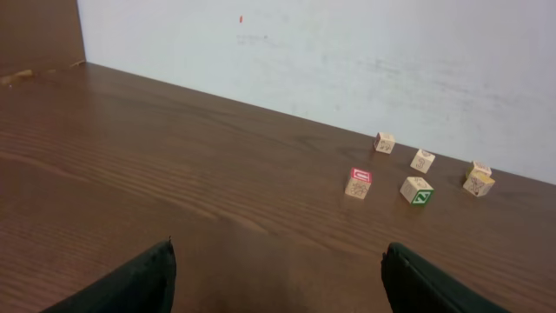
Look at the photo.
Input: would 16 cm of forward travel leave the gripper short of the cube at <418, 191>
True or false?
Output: true
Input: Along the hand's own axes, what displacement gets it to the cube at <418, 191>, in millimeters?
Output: 203 mm to the right / 157 mm down / 279 mm forward
